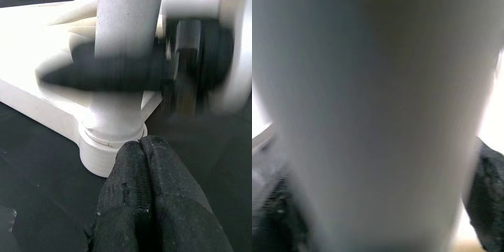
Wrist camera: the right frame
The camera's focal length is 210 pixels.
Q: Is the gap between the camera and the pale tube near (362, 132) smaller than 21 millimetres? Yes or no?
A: No.
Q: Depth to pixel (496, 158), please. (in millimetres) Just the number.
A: 64
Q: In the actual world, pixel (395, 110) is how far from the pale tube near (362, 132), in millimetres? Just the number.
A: 9
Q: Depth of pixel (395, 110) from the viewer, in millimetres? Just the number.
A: 48
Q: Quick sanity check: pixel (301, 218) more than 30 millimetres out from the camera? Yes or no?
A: Yes.
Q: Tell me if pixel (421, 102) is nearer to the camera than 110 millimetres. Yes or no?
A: Yes.
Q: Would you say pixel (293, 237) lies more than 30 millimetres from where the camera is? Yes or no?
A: Yes.
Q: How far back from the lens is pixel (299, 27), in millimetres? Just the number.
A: 41
